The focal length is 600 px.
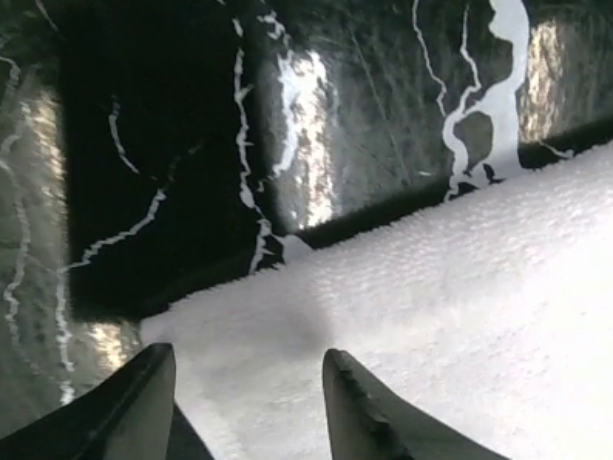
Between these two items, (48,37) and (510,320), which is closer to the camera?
(48,37)

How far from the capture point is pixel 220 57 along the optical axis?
0.133 m

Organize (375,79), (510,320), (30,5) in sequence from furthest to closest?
(510,320)
(375,79)
(30,5)

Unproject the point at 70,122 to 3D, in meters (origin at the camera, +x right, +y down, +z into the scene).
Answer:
(-0.052, -0.023, 0.130)

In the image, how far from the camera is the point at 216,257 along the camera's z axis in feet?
0.490

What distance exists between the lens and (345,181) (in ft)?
0.491

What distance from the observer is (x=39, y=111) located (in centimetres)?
12.8

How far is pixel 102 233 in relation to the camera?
141 millimetres

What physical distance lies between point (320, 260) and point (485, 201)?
44 millimetres

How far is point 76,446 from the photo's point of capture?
0.079m

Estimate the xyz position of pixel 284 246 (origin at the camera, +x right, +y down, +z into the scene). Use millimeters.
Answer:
(-6, 4, 152)

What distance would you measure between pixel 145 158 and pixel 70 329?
0.161 feet

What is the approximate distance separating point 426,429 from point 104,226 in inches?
3.47

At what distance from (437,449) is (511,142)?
0.095 metres

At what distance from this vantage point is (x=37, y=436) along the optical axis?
0.082m

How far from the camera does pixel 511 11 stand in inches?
5.65

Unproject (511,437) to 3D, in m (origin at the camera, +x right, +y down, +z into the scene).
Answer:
(0.063, 0.064, 0.185)

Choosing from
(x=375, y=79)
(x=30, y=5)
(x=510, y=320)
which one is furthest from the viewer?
(x=510, y=320)

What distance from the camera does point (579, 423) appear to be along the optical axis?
0.190 m

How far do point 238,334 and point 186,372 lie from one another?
1.8cm

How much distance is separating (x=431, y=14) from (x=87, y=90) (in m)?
0.077

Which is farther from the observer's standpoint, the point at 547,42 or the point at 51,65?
the point at 547,42

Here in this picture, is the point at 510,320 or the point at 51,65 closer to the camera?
the point at 51,65
